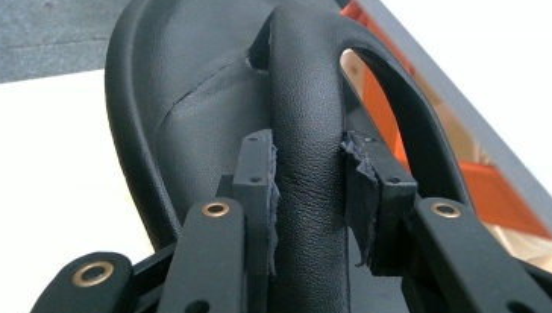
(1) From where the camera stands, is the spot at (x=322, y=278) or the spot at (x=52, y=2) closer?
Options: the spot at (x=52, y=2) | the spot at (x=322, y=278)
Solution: the spot at (x=322, y=278)
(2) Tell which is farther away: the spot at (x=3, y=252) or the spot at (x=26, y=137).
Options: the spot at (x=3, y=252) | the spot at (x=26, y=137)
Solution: the spot at (x=26, y=137)
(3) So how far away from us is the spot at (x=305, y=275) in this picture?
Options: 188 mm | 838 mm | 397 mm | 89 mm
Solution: 89 mm
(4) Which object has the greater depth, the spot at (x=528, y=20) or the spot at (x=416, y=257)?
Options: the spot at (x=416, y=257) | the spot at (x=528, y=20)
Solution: the spot at (x=528, y=20)
